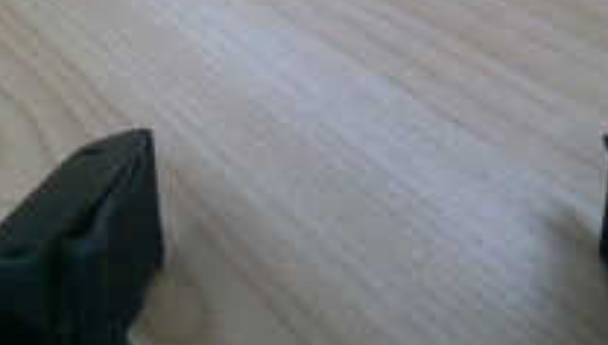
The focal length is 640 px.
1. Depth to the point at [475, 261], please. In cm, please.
Around 10.7 cm
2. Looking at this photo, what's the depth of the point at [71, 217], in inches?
Around 2.7 in
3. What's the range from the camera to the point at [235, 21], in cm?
Around 12.8 cm
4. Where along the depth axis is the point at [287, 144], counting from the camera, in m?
Around 0.116 m
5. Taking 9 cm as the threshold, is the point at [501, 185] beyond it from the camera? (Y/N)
Y
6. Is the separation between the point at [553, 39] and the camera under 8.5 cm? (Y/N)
N
